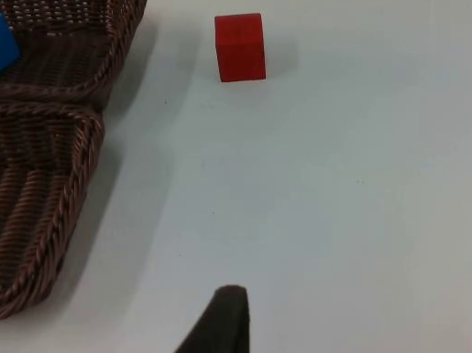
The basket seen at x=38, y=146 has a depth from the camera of 49 cm.
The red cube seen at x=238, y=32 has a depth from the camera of 56 cm.
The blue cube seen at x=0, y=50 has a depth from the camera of 57 cm.
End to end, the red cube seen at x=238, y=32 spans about 7 cm.
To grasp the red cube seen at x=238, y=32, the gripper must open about 5 cm.
